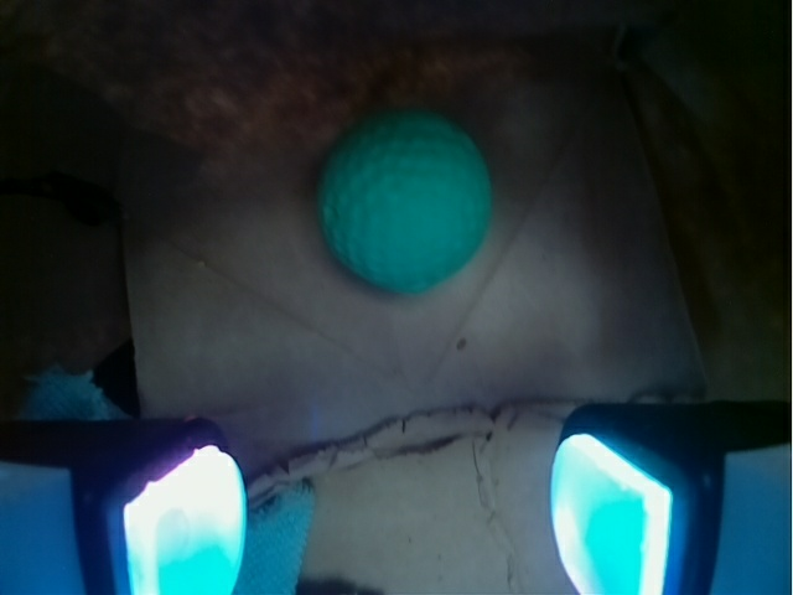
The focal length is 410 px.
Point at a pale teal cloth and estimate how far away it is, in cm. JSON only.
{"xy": [56, 394], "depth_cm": 9.3}
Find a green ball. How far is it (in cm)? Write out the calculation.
Position in the image: (405, 202)
Edge pixels: (404, 112), (404, 293)
Apparent span = 293 - 112 = 181 px
True span ≈ 4.2 cm
Distance = focal length · true span / apparent span = 410 · 4.2 / 181 = 9.5 cm
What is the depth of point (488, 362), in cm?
12.2
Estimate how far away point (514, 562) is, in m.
0.125
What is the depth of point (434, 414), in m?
0.122
